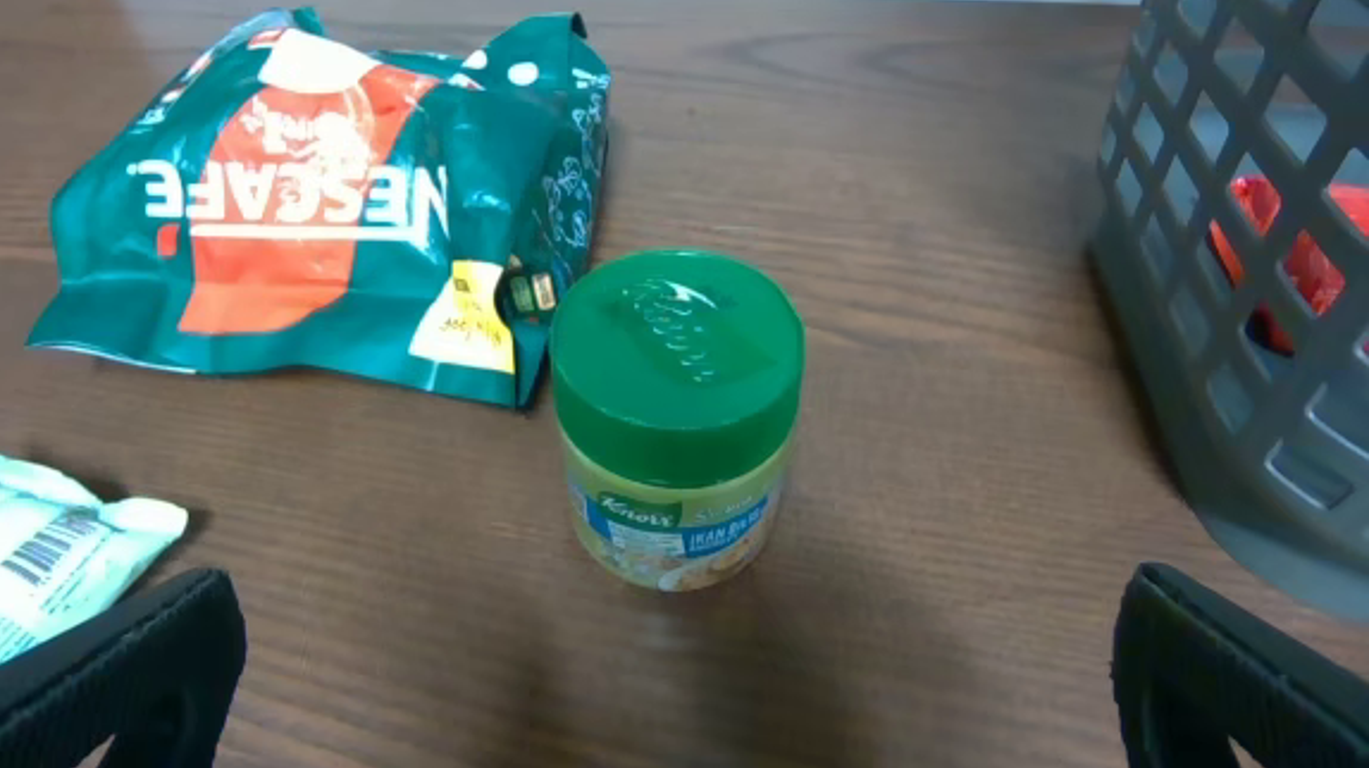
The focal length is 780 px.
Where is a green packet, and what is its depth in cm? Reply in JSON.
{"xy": [327, 218], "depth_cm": 29.1}
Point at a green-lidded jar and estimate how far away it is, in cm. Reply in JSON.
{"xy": [678, 325], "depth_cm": 20.0}
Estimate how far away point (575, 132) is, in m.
0.32
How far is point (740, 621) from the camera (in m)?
0.23
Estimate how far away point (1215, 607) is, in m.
0.08
